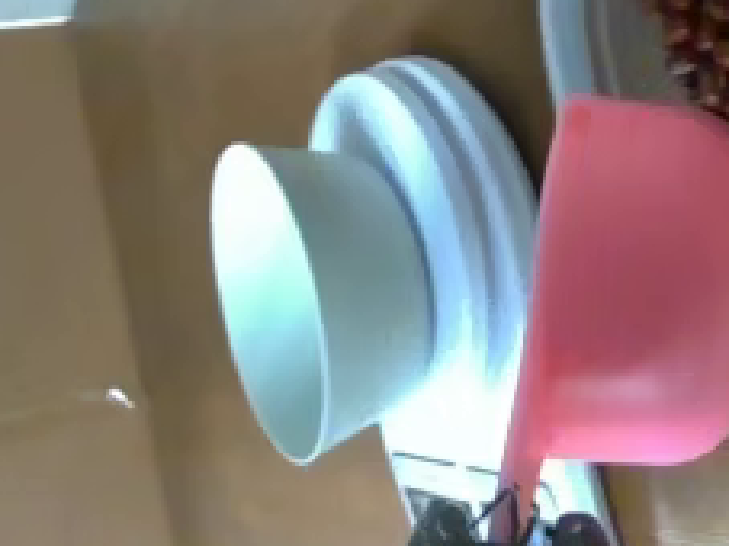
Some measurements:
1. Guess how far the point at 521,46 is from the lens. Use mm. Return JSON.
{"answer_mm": 359}
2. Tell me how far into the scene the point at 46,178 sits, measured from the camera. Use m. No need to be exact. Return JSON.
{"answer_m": 1.15}
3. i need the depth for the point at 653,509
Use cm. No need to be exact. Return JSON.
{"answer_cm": 34}
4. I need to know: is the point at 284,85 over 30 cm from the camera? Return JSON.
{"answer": true}
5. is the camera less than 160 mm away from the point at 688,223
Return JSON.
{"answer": true}
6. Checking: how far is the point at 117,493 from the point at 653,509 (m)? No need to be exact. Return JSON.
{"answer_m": 0.89}
